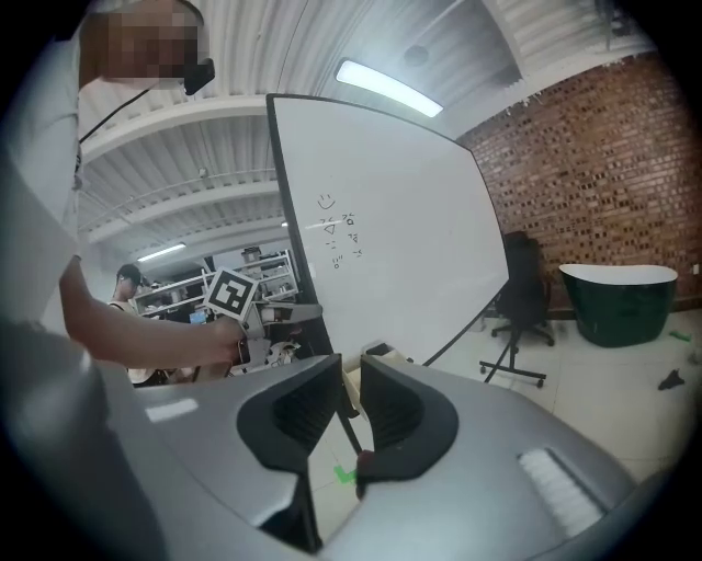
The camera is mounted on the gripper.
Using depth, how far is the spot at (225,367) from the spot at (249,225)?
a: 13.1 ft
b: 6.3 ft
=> a
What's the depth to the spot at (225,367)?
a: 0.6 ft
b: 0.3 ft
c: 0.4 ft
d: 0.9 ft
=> a
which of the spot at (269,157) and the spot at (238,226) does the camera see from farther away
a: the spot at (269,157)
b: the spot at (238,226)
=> b
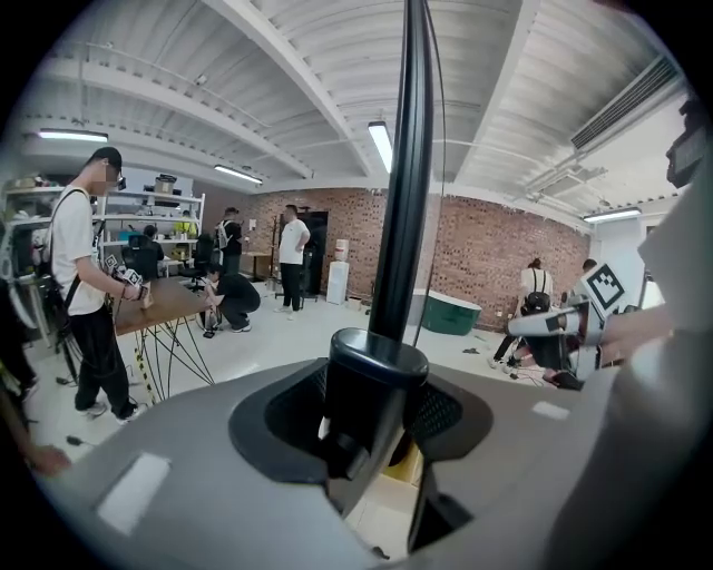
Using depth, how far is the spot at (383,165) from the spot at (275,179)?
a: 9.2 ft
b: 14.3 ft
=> a
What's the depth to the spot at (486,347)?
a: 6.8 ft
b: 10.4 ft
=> a
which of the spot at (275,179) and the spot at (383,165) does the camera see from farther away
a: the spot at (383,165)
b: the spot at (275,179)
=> b
